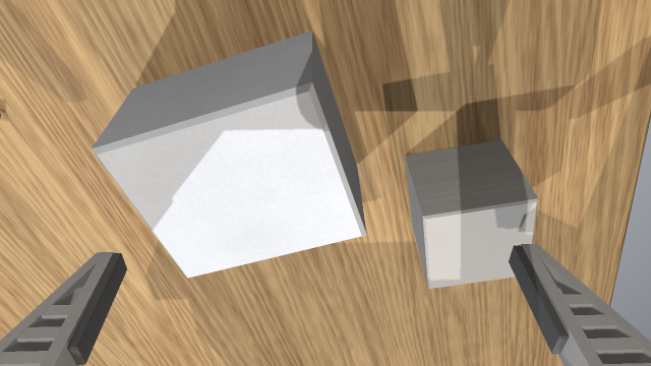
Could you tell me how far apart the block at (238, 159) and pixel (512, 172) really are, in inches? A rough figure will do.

approximately 3 in

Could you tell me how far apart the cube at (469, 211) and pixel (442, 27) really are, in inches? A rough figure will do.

approximately 2 in

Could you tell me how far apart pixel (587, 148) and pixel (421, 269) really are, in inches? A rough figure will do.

approximately 3 in

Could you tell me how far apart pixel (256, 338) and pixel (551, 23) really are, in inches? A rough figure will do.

approximately 7 in

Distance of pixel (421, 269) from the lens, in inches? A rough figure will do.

approximately 7 in

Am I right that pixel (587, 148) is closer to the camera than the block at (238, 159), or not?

nope

